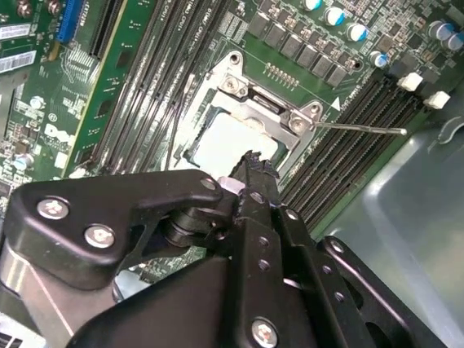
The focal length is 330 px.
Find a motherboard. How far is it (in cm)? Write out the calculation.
Pixel: (139, 85)
Endpoints: (4, 118), (426, 118)
Size in pixels = 426 - 4 = 422 px
True size ~ 26.2 cm
Depth = focal length * true size / size in pixels = 330 * 26.2 / 422 = 20.5 cm
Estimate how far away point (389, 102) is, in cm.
18.8
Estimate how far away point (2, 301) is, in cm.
7.5
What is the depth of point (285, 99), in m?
0.19
